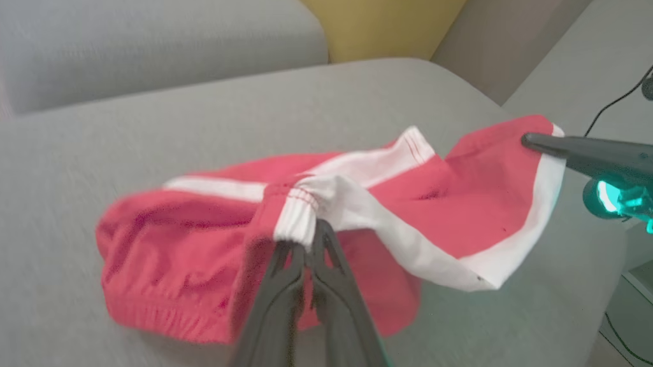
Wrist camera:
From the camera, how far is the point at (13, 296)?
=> 163 mm.
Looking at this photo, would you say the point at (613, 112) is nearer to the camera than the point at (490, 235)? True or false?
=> False.
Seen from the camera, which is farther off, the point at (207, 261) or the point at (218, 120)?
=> The point at (218, 120).
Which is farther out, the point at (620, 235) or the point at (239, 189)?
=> The point at (620, 235).
